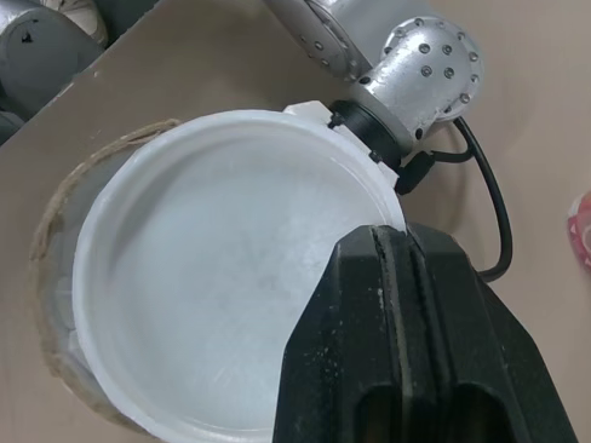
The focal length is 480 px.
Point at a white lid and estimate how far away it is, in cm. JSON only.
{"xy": [207, 241], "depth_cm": 10.6}
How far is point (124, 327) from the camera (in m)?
0.098
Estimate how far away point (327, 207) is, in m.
0.107
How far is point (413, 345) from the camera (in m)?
0.062
